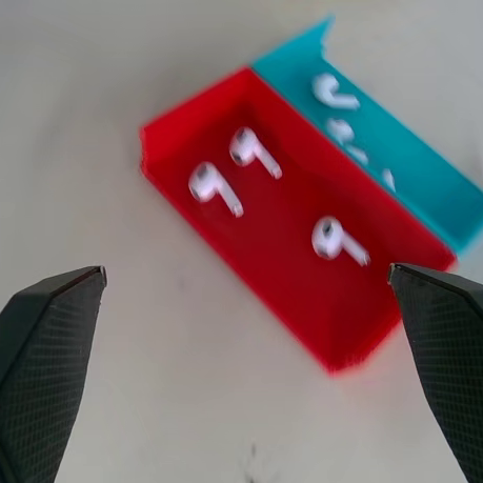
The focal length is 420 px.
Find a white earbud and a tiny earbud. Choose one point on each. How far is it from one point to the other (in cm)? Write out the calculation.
White earbud: pixel (205, 183), depth ≈ 22.8 cm
Tiny earbud: pixel (331, 239), depth ≈ 22.5 cm
Gap across the image ≈ 7.5 cm
Depth gap = 22.8 − 22.5 = 0.3 cm
Distance = √(gap across the image² + depth gap²) = √(7.5² + 0.3²) = 7.5 cm
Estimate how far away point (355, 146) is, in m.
0.264
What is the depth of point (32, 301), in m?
0.074
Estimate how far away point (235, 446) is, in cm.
18.2
